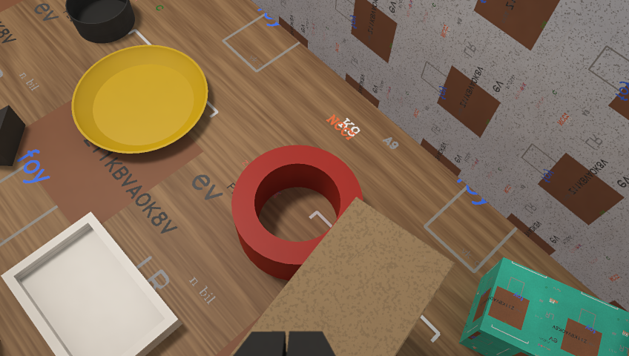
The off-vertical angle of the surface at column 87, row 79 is 46°.
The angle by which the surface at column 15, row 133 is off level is 90°.
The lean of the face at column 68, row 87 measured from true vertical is 90°.
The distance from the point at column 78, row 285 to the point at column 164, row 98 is 21.3 centimetres.
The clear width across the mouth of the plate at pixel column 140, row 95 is 13.6 centimetres.
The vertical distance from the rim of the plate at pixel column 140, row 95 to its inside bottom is 1.3 centimetres.
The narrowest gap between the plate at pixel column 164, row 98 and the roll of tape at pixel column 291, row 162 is 8.7 centimetres.
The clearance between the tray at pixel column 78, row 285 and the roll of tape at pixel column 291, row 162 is 8.0 centimetres.
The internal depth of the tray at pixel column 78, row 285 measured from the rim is 1.1 centimetres.
